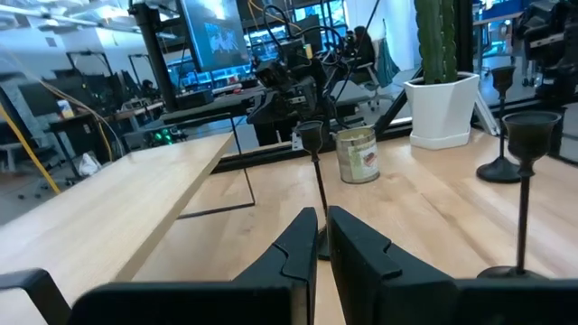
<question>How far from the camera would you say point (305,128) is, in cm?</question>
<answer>33.8 centimeters.</answer>
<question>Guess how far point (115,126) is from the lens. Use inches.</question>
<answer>Roughly 142.1 inches.</answer>
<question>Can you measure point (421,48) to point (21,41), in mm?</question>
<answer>approx 4836 millimeters</answer>
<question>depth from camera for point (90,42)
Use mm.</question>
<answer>4011 millimeters or so.</answer>
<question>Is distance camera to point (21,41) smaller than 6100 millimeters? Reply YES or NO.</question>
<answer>YES</answer>
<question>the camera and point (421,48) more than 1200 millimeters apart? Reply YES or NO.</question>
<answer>NO</answer>
